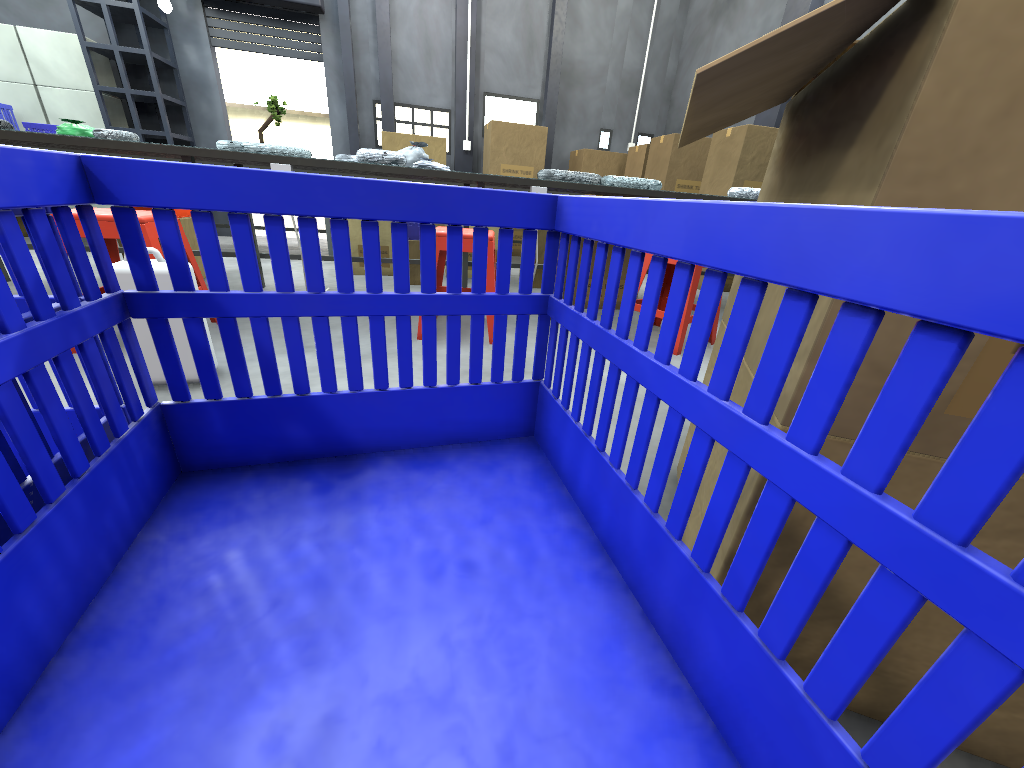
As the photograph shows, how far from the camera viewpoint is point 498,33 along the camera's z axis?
13.619 ft

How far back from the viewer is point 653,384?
0.285 meters

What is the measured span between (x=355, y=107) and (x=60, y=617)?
498.1 centimetres

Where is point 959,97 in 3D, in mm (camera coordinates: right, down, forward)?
(339, -217, 303)

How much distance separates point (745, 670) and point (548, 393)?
308 mm

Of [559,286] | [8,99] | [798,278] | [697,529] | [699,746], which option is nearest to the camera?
[798,278]

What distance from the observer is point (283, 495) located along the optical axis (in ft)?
1.331

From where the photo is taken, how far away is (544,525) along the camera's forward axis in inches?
15.52

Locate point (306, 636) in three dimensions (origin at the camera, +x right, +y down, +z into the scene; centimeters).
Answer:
(-14.5, 17.8, 28.1)

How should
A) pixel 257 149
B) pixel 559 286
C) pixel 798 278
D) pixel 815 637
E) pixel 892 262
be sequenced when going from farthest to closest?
1. pixel 257 149
2. pixel 815 637
3. pixel 559 286
4. pixel 798 278
5. pixel 892 262

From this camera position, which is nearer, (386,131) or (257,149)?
(257,149)

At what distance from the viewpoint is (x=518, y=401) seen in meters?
0.509

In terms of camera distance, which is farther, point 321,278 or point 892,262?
point 321,278

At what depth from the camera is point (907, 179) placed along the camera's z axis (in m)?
0.329

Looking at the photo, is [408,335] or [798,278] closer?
[798,278]

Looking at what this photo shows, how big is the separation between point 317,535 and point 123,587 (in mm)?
134

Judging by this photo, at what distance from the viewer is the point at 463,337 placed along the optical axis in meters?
1.861

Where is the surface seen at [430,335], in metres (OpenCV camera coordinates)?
(-0.090, -0.053, 0.440)

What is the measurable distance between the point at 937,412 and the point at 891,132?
259 mm

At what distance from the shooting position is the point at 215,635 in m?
0.278

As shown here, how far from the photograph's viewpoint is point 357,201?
1.185 ft

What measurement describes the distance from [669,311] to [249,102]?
1098.9 centimetres

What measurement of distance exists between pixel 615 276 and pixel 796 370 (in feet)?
0.815
